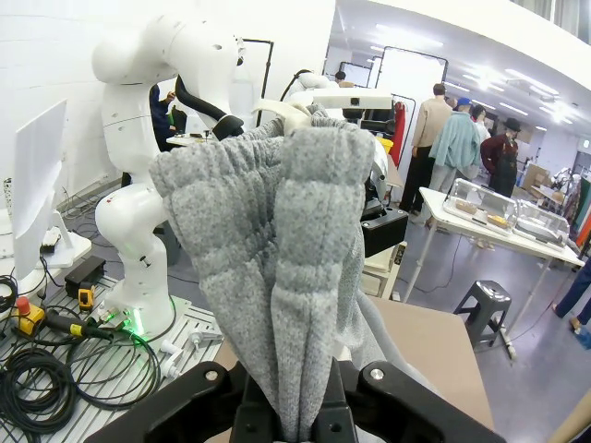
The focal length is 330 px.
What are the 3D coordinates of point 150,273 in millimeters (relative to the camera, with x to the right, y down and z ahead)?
(-331, 101, 706)

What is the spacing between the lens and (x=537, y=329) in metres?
2.220

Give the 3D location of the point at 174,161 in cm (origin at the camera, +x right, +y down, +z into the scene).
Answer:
(-2.8, -1.6, 7.3)

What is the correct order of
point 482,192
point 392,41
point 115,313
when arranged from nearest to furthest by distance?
point 115,313 < point 482,192 < point 392,41

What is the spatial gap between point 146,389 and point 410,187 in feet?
13.644

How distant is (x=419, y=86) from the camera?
3.893 metres

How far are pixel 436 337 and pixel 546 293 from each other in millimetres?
3079

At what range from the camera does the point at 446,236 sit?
378.7 cm

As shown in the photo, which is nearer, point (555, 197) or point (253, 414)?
point (253, 414)

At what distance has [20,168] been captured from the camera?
1.770 ft

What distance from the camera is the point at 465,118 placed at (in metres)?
3.314

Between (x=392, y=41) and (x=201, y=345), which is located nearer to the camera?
(x=201, y=345)

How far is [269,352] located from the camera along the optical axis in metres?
0.081

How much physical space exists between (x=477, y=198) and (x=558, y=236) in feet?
1.935

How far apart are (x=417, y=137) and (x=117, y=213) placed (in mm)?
3934

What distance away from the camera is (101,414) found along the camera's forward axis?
0.540 metres

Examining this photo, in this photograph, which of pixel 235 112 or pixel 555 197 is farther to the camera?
pixel 555 197

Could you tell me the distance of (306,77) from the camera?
6.728 ft

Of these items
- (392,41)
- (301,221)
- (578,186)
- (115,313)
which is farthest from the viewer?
(392,41)

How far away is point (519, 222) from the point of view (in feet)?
5.440

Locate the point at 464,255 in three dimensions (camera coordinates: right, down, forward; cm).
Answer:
(185.3, 28.7, 339.0)

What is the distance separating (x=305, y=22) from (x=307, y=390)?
4.078 meters

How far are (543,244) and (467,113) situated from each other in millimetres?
2377
